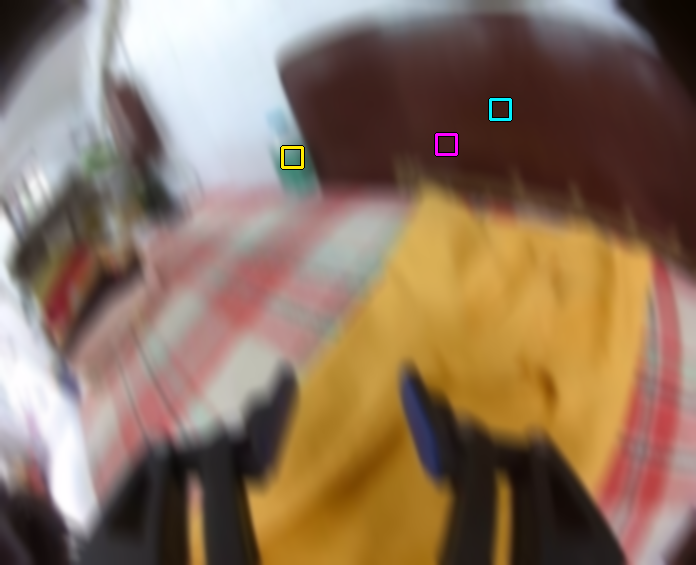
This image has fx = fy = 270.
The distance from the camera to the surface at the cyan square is 0.196 meters.
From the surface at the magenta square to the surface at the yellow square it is 0.257 meters.
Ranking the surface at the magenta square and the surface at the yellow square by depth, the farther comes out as the surface at the yellow square.
